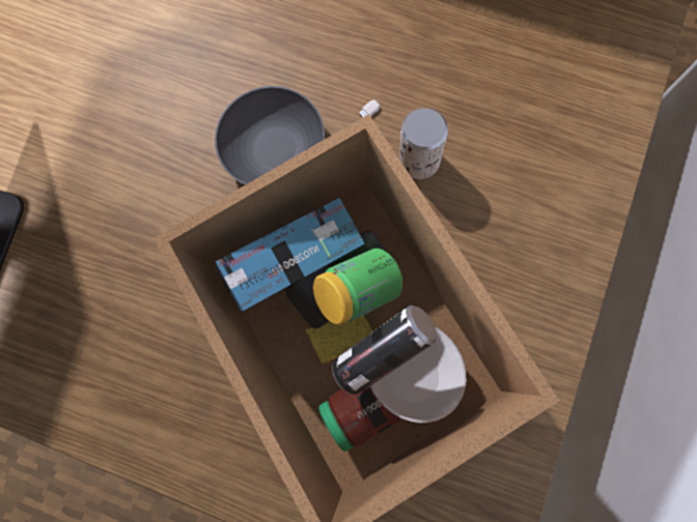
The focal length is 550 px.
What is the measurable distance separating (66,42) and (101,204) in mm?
311

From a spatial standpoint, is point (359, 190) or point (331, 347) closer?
point (331, 347)

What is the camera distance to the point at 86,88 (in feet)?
3.137

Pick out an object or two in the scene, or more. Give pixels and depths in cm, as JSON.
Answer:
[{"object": "plate", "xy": [425, 383], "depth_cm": 74.7}, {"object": "jar", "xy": [356, 417], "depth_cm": 73.4}, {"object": "bowl", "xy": [266, 131], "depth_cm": 91.4}]

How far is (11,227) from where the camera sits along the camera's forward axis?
90.1 centimetres

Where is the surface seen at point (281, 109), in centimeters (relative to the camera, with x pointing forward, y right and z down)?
(90.8, -11.0, -25.0)

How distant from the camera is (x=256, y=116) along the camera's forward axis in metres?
0.912

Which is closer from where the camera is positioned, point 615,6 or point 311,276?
point 311,276

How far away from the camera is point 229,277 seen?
0.685m

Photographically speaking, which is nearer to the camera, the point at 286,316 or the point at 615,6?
the point at 286,316

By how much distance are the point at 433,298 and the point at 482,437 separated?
28.5 centimetres

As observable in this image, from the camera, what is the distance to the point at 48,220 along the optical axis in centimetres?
91.0

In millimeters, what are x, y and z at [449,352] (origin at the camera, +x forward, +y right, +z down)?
(764, 142, 128)

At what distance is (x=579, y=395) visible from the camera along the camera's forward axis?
1.087 metres

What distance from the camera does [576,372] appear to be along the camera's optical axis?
806 millimetres

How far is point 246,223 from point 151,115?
34.3 centimetres

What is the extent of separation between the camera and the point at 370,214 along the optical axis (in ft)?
2.866

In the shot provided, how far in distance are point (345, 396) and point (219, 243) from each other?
270 mm
